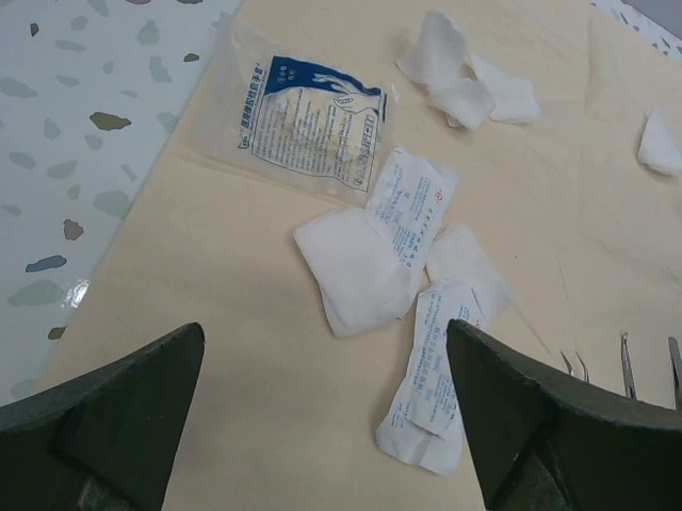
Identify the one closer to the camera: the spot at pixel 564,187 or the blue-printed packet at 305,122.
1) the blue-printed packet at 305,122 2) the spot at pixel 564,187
1

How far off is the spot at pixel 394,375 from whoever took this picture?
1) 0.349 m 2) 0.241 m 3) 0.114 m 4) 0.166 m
2

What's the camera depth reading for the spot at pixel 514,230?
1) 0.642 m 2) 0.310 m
2

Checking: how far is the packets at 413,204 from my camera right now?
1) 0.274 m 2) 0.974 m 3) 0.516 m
1

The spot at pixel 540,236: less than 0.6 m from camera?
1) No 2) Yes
2

